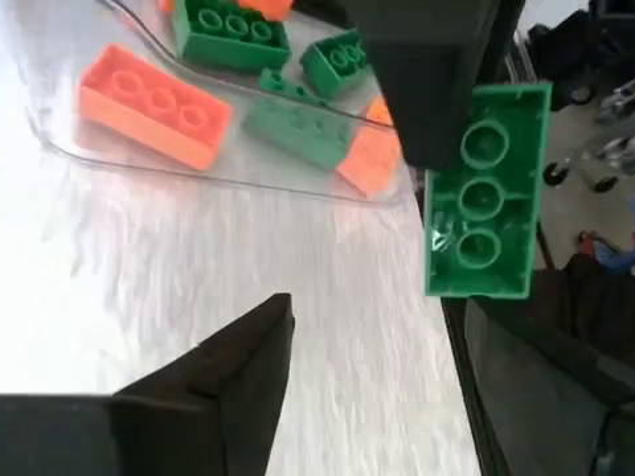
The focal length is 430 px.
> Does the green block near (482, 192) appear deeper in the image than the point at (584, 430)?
Yes.
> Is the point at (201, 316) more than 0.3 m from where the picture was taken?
No.
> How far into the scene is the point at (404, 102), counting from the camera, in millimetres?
112 mm.
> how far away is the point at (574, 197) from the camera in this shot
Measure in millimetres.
2047 mm.
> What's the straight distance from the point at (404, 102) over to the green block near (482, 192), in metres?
0.038 m.
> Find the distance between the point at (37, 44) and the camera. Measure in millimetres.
213 mm.
